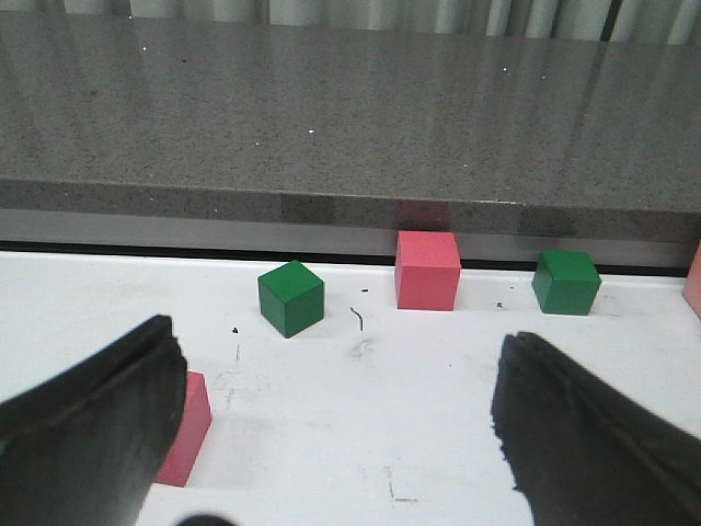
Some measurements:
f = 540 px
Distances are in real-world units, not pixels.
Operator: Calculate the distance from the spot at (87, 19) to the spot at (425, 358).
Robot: 96.4cm.
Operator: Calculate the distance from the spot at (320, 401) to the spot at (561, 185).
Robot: 35.2cm.
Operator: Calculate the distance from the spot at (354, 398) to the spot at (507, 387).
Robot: 38.2cm.
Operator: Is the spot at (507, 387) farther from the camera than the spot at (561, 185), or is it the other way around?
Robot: The spot at (561, 185).
